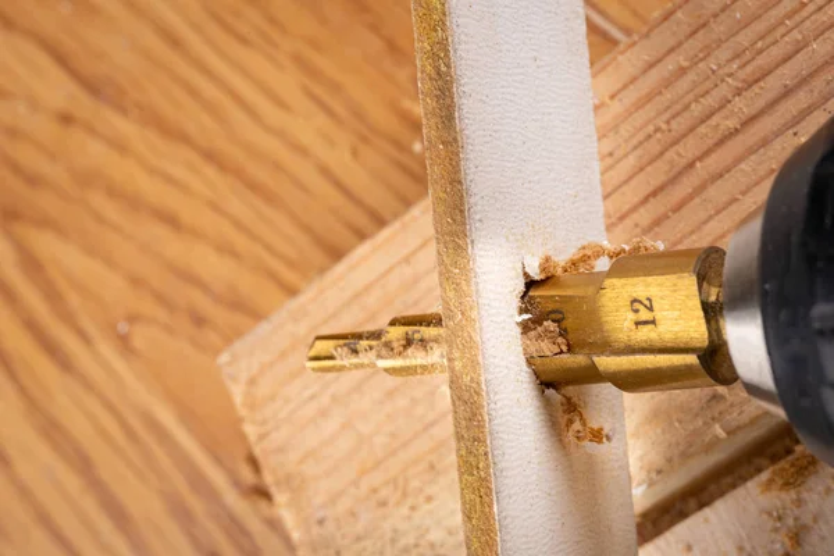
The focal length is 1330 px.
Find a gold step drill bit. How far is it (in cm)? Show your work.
Position in the image: (583, 327)
Edge pixels: (307, 356), (720, 314)
Size in the image = √((720 - 307)² + (356 - 314)²) = 415 px
True size ≈ 3.9 cm
Distance from the camera = focal length · true size / size in the image = 1330 · 3.9 / 415 = 12.5 cm
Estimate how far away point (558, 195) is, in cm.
13.9
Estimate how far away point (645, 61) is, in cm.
15.6
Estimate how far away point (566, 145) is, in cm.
14.2
